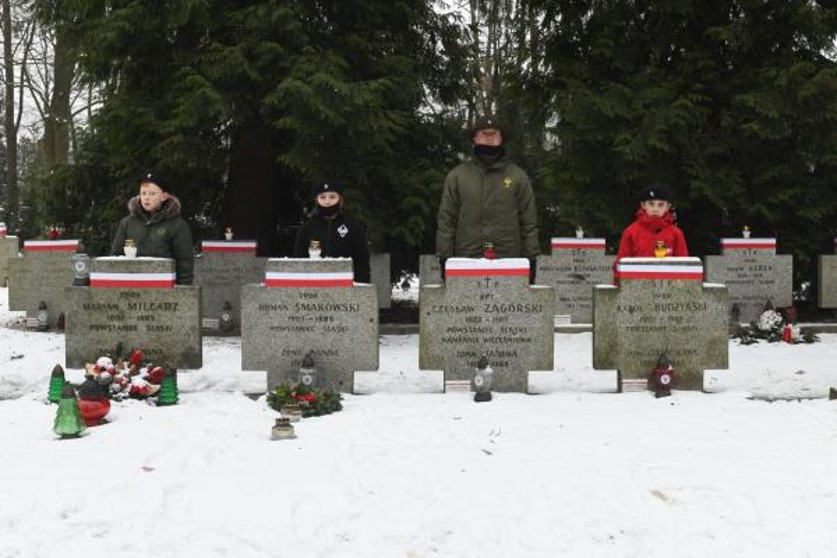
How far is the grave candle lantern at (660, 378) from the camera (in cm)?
684.4
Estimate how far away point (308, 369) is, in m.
6.75
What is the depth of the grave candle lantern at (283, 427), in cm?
551.6
